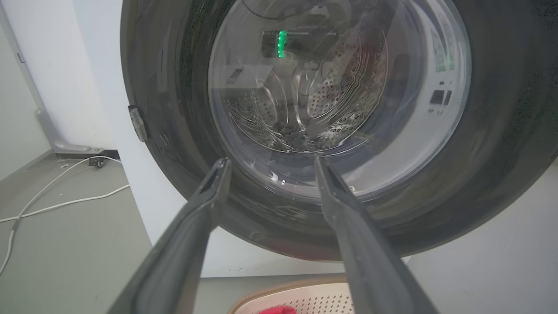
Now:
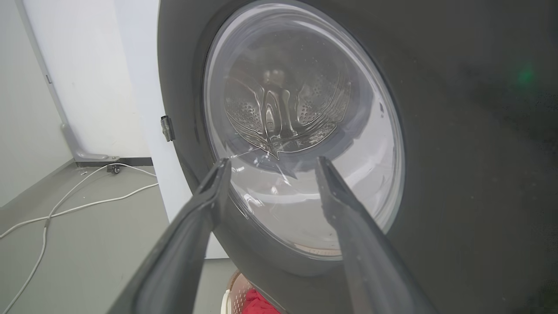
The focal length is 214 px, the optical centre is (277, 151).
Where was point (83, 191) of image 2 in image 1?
[61, 187]
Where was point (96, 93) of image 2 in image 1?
[74, 76]
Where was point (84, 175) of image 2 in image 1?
[64, 169]
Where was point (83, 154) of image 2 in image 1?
[62, 145]
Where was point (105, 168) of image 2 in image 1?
[87, 161]
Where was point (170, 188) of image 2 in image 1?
[148, 198]
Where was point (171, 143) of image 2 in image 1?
[144, 144]
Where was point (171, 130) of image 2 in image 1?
[146, 126]
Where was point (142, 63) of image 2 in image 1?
[100, 25]
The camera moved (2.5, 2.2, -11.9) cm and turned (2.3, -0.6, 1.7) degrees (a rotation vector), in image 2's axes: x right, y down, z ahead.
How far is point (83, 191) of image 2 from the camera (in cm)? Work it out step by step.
In image 1: (61, 187)
Lens distortion: too large to triangulate
Estimated depth ≈ 96.9 cm
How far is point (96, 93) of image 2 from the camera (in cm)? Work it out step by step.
In image 1: (74, 76)
Lens distortion: too large to triangulate
Estimated depth ≈ 96.9 cm
